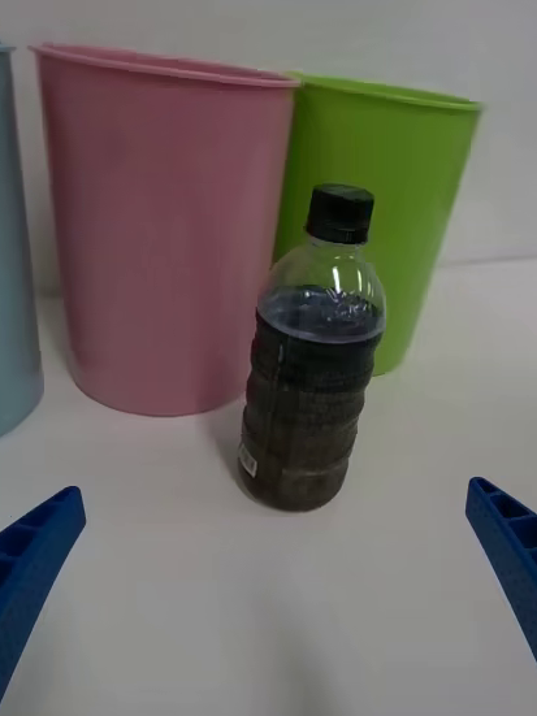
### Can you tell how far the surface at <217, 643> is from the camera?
9.1in

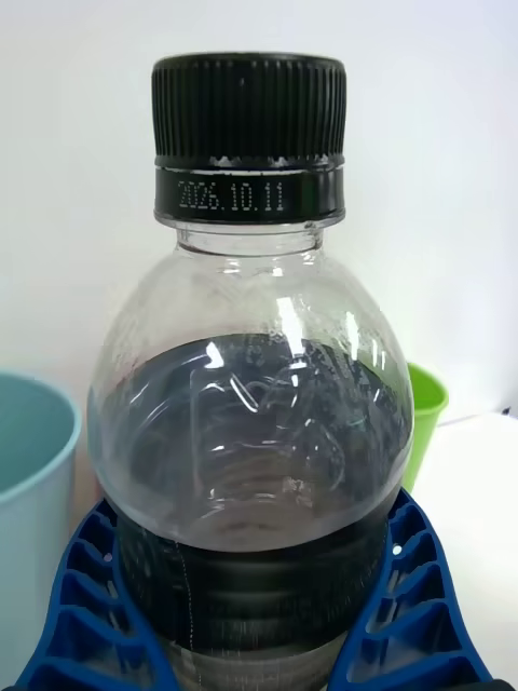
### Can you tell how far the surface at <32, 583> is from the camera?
9.0in

